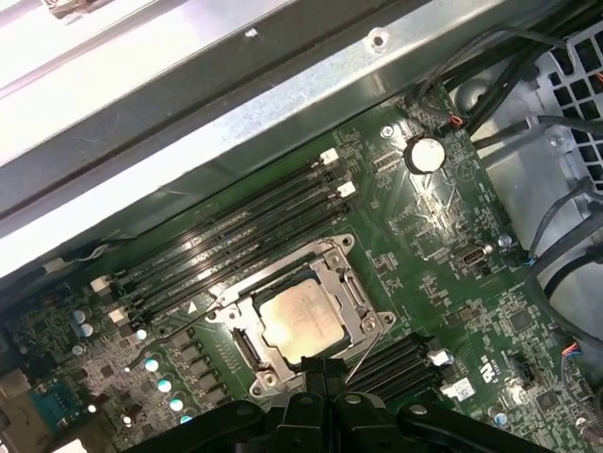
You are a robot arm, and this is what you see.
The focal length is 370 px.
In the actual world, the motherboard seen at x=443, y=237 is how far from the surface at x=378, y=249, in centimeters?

Estimated: 4.2 cm.

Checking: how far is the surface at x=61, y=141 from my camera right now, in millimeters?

Maybe 73 mm.

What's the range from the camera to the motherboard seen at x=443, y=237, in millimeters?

The motherboard seen at x=443, y=237 sits about 234 mm away.

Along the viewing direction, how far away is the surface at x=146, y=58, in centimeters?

The camera is 24.1 cm from the surface at x=146, y=58.

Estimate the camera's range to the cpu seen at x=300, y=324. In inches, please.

It's 8.9 in away.

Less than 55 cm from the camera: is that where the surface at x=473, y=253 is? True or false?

true

